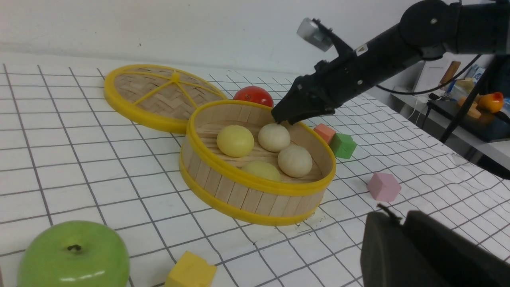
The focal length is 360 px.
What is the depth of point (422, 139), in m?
0.914
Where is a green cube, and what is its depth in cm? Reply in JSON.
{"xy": [342, 144], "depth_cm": 66.1}
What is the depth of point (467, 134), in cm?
119.0
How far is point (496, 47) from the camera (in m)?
0.388
